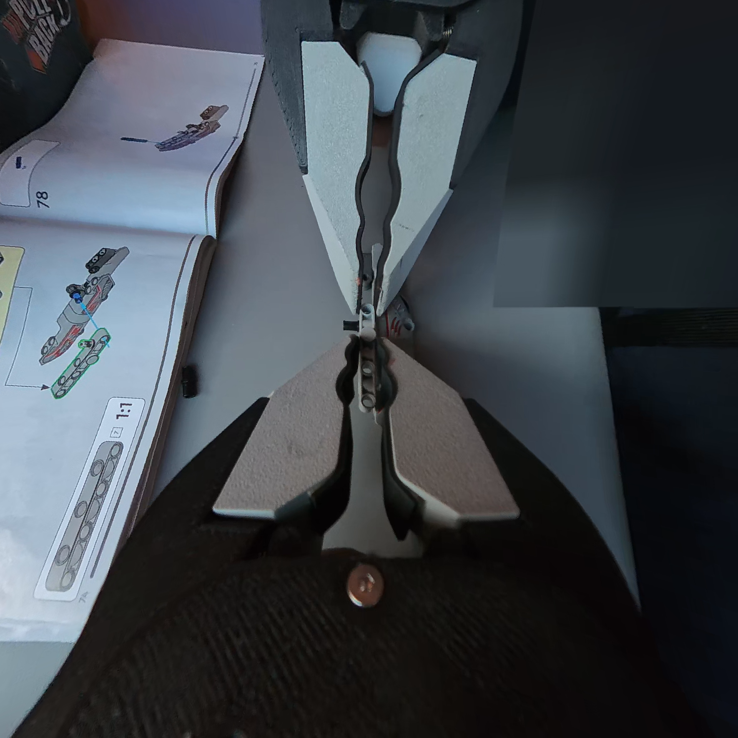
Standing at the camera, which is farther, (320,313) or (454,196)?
(454,196)

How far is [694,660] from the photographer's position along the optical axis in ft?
0.499

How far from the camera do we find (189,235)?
17.8cm

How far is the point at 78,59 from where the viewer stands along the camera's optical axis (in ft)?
0.746

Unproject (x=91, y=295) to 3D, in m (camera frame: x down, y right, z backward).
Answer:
(-0.038, -0.142, -0.159)

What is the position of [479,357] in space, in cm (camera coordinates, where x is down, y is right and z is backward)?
(-0.7, 6.3, -17.8)

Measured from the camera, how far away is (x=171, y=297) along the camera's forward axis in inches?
6.32

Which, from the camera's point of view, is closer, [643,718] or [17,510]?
[643,718]

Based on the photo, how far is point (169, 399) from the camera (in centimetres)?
15.4

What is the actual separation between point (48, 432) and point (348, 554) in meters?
0.147

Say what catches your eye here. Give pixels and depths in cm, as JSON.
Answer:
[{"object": "light grey holed beam", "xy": [367, 379], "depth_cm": 14.3}, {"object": "open instruction booklet", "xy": [100, 279], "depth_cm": 16.1}]

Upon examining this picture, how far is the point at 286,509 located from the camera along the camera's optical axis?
0.065 m

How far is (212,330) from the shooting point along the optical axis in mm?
171

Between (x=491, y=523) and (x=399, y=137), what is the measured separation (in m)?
0.135

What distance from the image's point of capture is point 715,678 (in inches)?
5.80

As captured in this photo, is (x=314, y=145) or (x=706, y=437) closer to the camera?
(x=314, y=145)

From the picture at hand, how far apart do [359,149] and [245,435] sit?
11.6 cm

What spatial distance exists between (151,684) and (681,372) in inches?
10.23
